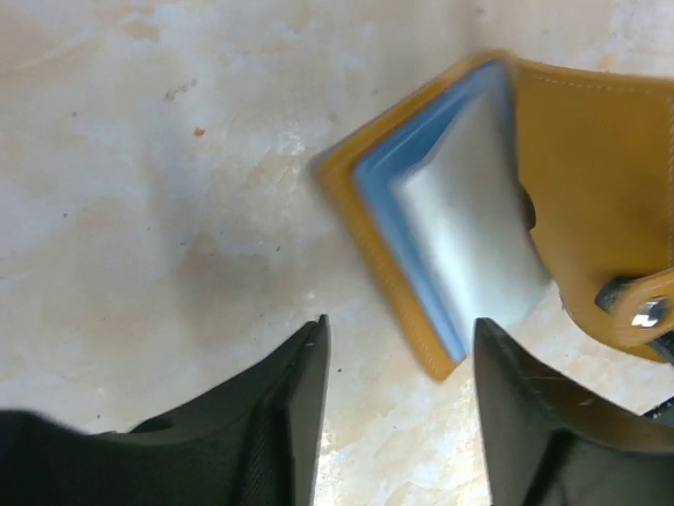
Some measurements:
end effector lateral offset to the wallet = 4 centimeters to the right.
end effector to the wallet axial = 7 centimeters.
